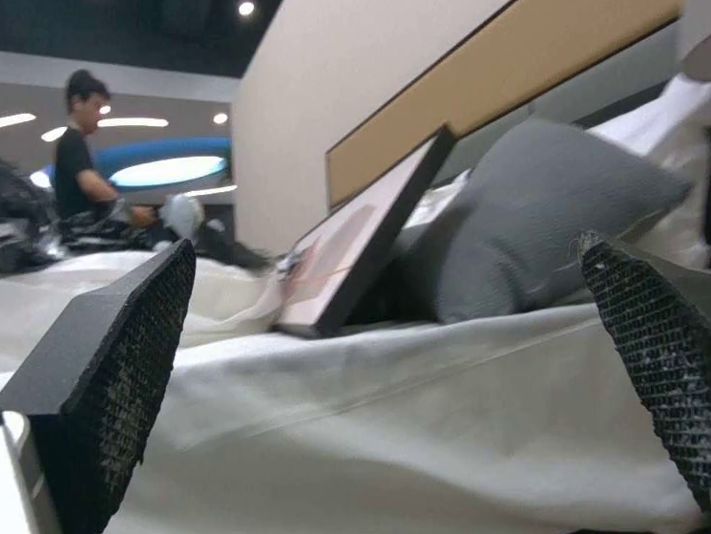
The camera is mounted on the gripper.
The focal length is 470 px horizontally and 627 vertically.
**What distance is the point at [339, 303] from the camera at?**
664 millimetres

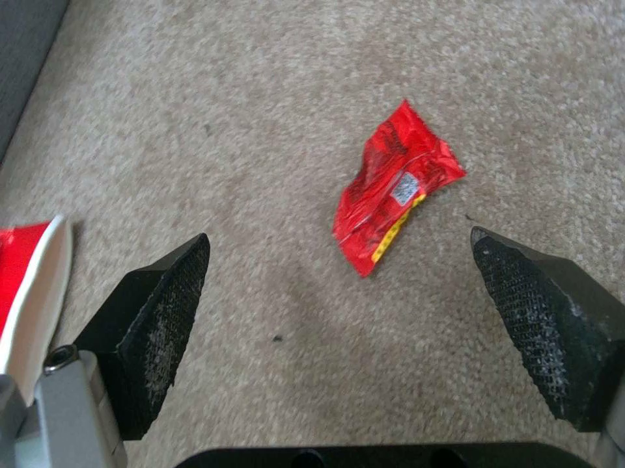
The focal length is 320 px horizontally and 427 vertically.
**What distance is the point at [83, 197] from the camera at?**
257 millimetres

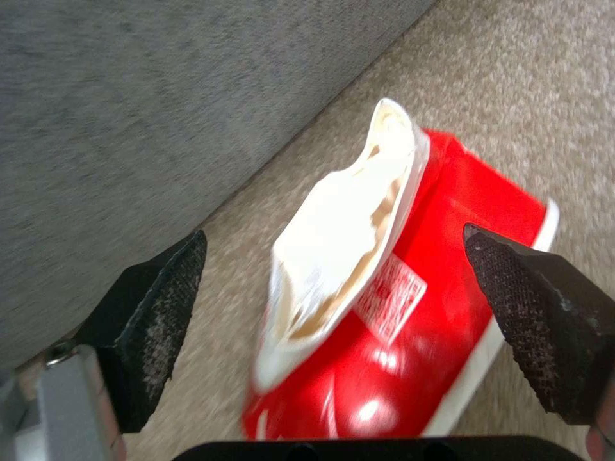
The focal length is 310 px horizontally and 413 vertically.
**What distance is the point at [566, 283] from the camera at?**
81 millimetres

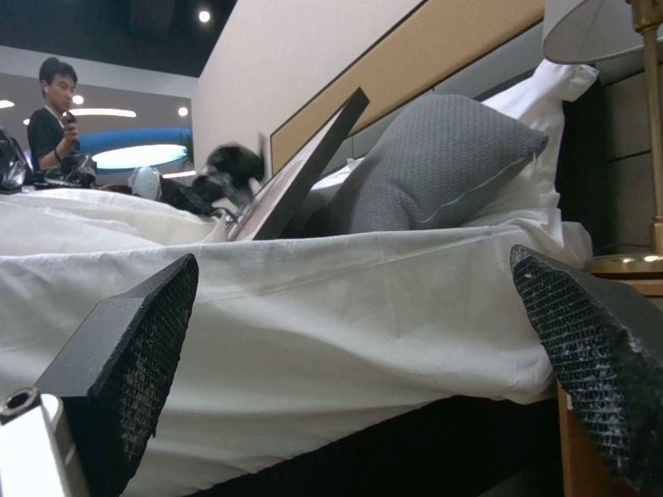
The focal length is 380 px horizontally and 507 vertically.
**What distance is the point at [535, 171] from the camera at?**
802 millimetres

